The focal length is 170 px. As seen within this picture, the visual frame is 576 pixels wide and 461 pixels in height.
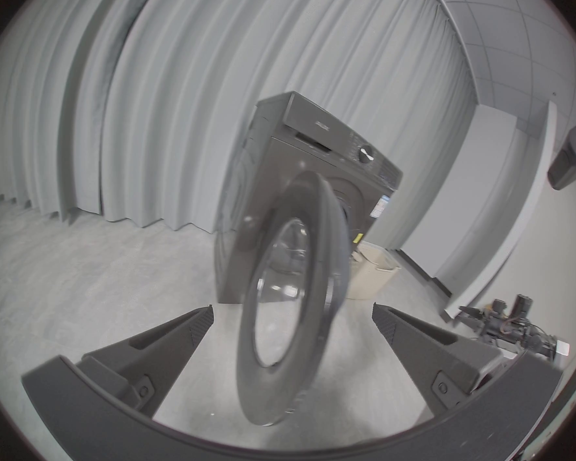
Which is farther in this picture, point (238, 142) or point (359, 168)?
point (238, 142)

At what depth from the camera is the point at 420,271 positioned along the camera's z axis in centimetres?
224.1

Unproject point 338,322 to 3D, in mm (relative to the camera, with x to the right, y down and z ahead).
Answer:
(298, 546, 911)

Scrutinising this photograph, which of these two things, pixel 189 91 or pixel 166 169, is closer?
pixel 189 91

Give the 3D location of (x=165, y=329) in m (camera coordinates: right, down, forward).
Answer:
(-0.059, 0.048, 0.063)

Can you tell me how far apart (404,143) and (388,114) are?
14.63 inches

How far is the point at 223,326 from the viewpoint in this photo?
64.2 centimetres

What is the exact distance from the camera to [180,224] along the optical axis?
96.2cm

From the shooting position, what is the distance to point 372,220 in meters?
0.727

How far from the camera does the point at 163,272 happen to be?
701 millimetres

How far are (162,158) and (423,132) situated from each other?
2.144m

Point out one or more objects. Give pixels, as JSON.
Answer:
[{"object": "open door", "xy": [292, 299]}]

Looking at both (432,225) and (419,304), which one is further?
(432,225)

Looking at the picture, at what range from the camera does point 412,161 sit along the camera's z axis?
139.9cm

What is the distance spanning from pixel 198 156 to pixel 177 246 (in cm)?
52.2

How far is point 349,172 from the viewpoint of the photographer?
51.9 centimetres

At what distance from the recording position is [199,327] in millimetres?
84

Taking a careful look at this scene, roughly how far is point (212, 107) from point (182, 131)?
0.190 metres
